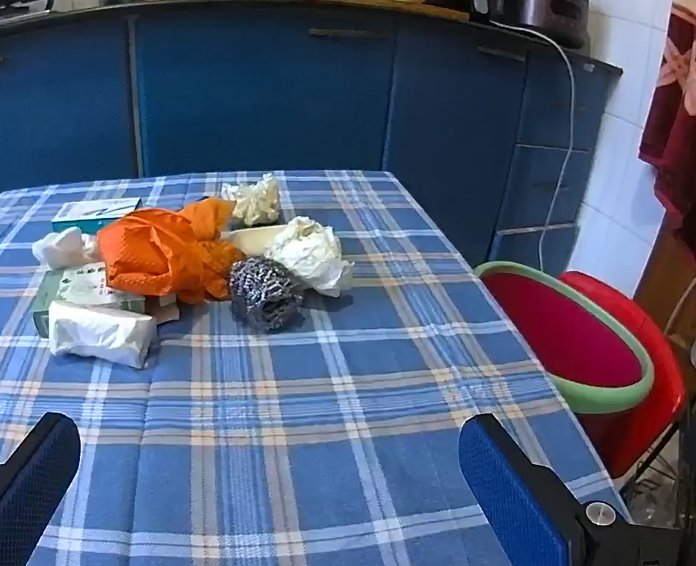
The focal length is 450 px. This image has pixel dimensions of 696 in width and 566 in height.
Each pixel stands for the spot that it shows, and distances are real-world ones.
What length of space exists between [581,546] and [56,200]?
592mm

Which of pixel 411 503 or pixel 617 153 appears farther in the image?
pixel 617 153

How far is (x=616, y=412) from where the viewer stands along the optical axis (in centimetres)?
36.5

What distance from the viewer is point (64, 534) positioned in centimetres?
16.2

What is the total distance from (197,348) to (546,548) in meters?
0.262

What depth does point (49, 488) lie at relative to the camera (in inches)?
3.08

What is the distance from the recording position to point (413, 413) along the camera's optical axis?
0.880ft

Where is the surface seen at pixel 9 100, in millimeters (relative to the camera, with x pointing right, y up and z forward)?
(-513, 292, 515)

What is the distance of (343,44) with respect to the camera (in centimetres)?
72.8

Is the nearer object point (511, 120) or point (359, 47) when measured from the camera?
point (359, 47)

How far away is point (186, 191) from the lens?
0.509 meters

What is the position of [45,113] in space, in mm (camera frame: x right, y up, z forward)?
(-464, 273, 559)

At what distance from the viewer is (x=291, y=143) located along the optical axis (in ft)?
2.581

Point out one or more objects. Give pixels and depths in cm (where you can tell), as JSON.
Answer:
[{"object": "steel scourer", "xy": [266, 292], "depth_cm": 29.8}, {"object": "red chair", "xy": [665, 383]}, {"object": "white packet", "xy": [101, 336], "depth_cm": 25.4}, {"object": "orange bag", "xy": [167, 254], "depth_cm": 27.1}, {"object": "table", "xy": [255, 518], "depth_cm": 19.6}, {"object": "red bucket", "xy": [578, 342], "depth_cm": 55.7}]

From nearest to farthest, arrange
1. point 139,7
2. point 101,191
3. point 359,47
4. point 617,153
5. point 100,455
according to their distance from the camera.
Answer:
point 100,455
point 101,191
point 139,7
point 359,47
point 617,153

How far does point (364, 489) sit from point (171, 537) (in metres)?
0.100

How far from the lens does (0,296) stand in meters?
0.303

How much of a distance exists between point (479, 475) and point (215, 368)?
0.210 meters
